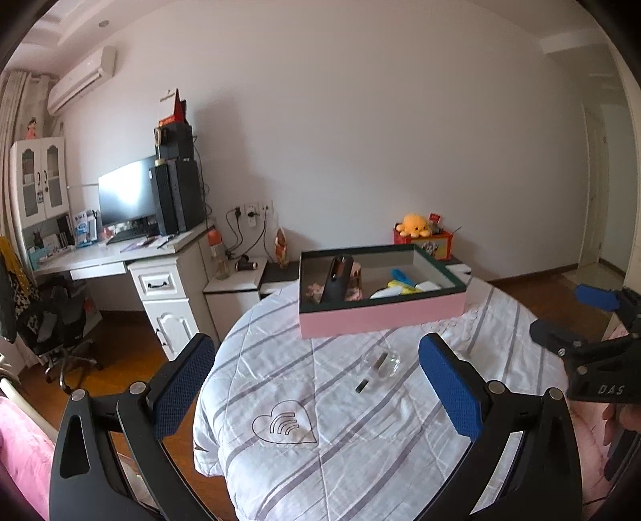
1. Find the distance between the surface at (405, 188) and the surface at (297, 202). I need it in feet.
Roughly 2.2 feet
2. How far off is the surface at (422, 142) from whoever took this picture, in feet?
Roughly 4.2 feet
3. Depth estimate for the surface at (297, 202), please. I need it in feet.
Roughly 4.6 feet
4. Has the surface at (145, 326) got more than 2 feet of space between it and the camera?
Yes
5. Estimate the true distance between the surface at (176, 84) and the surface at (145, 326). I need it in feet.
Roughly 5.8 feet
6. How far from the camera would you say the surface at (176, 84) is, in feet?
Roughly 3.5 feet
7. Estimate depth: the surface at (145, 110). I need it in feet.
Roughly 3.6 feet
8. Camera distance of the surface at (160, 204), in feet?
Roughly 3.3 feet
